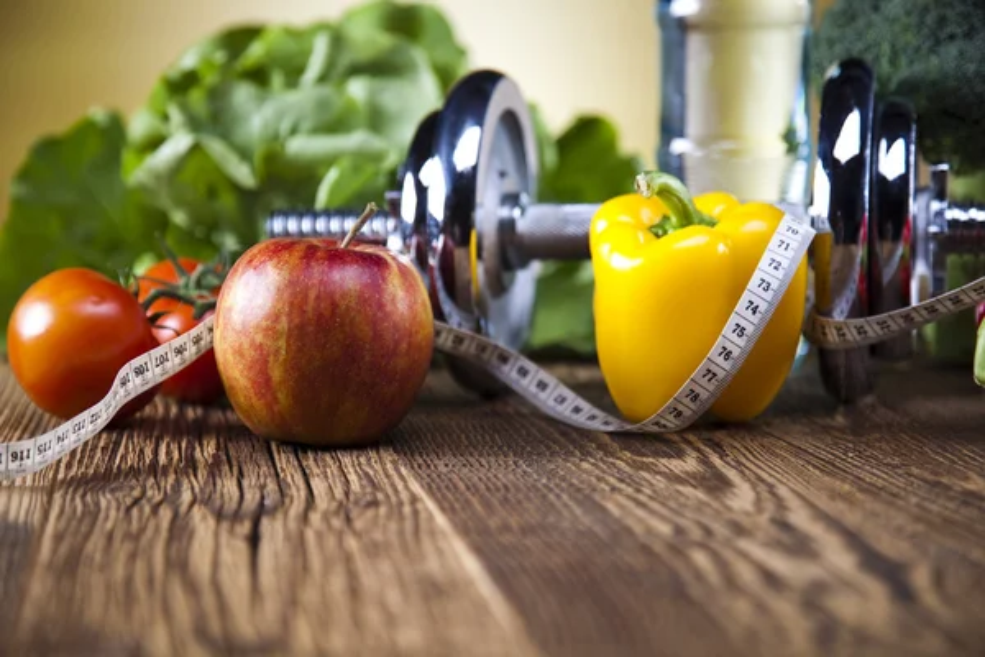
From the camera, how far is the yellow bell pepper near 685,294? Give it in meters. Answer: 0.700m from the camera.
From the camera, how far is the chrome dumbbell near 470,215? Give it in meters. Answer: 0.743m from the camera.
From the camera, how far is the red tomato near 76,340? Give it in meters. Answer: 0.723m from the camera.
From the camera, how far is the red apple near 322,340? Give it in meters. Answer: 0.671m from the camera.
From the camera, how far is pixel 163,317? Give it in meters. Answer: 0.784m from the camera.
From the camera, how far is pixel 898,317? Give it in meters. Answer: 0.728m from the camera.
